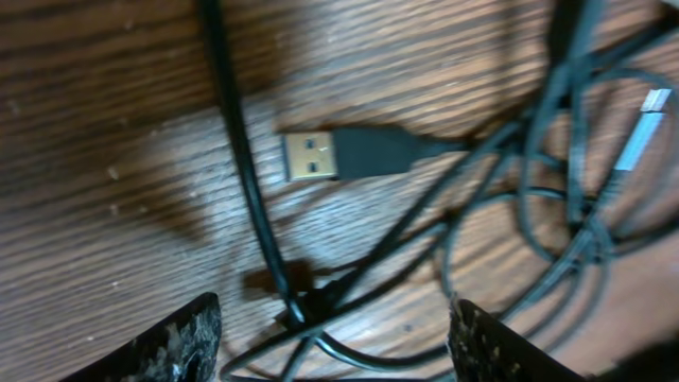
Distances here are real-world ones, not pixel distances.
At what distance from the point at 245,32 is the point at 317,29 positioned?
1.7 centimetres

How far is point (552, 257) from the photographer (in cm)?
16.8

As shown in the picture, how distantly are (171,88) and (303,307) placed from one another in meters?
0.089

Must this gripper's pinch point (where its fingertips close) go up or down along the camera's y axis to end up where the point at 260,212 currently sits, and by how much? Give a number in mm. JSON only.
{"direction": "up", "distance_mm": 27}

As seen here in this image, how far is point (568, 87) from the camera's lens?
0.116m

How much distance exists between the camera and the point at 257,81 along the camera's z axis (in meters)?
0.085

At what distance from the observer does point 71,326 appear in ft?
0.347

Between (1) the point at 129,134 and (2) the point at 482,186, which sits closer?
(1) the point at 129,134

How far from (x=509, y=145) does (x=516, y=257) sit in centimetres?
6.3

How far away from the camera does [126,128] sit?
0.082 meters

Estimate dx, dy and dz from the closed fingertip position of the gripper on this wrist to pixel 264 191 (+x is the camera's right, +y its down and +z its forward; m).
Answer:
(-0.021, -0.034, 0.007)

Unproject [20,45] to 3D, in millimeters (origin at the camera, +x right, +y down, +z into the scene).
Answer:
(-64, -29, 68)

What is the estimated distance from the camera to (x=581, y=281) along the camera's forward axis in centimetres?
19.1

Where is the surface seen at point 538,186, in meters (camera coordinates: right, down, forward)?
(0.080, -0.002, 0.138)

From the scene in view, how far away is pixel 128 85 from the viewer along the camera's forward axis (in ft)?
0.254

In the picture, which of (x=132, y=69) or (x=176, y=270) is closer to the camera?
(x=132, y=69)

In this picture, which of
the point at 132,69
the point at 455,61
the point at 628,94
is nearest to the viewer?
the point at 132,69

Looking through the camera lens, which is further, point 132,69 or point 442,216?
point 442,216

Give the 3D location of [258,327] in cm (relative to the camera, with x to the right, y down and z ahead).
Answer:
(-3.1, 5.2, 13.1)

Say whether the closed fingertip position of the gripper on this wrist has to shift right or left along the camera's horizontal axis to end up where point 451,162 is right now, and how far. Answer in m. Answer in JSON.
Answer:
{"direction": "right", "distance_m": 0.039}

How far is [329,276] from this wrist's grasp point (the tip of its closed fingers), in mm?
33

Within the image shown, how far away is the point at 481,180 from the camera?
0.126 m

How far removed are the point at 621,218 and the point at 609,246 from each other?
0.020m

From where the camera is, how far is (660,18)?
0.112 metres

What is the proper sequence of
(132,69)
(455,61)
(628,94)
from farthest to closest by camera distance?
(628,94) → (455,61) → (132,69)

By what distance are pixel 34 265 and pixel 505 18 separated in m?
0.147

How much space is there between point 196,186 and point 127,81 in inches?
1.20
